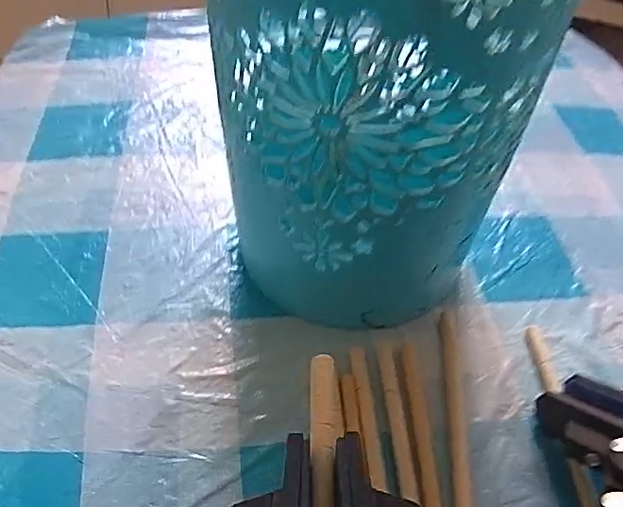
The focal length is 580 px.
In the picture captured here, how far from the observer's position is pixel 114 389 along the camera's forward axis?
20.4 centimetres

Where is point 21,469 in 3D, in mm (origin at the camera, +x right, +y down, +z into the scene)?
(-103, 74, 176)

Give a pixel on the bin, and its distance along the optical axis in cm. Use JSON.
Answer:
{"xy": [374, 107], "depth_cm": 15.0}

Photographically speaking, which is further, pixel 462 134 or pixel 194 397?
pixel 194 397

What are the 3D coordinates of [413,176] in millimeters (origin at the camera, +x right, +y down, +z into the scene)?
(30, -23, 169)

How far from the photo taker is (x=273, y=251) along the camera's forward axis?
21.5cm

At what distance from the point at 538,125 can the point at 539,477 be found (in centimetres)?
24.4

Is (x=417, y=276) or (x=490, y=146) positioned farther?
(x=417, y=276)

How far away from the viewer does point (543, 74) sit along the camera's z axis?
16.1 centimetres

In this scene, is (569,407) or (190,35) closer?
(569,407)

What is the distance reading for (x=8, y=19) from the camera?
1.021 metres

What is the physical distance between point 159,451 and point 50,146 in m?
0.196

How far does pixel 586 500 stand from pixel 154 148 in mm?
268

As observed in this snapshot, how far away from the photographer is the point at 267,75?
6.17 inches

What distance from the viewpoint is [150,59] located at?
371 mm

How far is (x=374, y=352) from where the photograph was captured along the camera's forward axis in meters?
0.225

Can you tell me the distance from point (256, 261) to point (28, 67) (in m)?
0.256

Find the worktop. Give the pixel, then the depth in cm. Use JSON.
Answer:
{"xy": [53, 220], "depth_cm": 26.3}

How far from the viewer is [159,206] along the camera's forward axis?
0.901 feet
